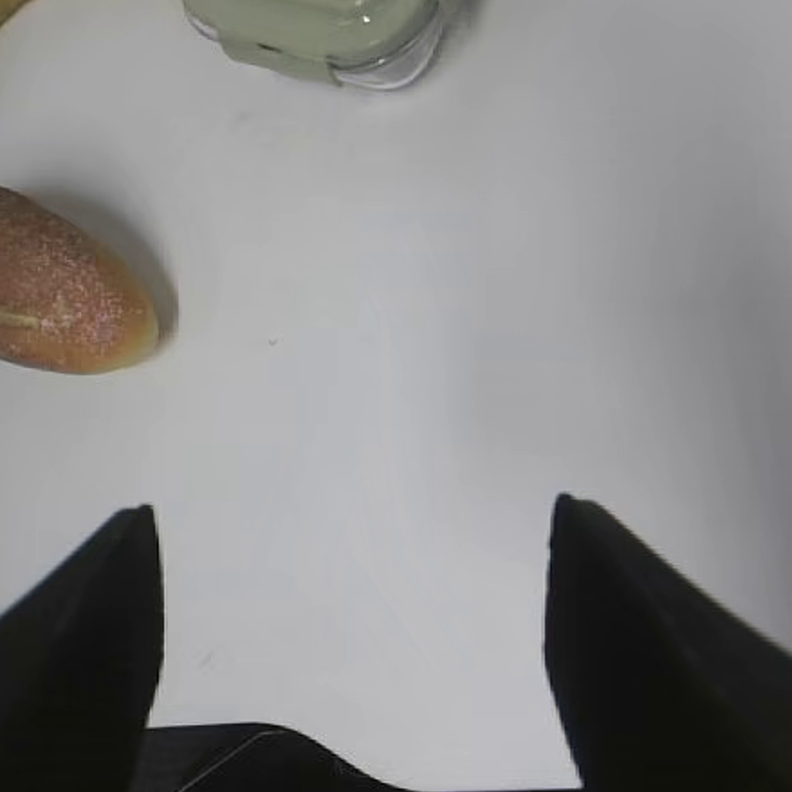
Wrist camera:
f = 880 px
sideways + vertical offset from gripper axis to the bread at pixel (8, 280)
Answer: Left: 120 millimetres / down: 26 millimetres
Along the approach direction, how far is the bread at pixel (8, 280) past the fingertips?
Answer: 211 millimetres
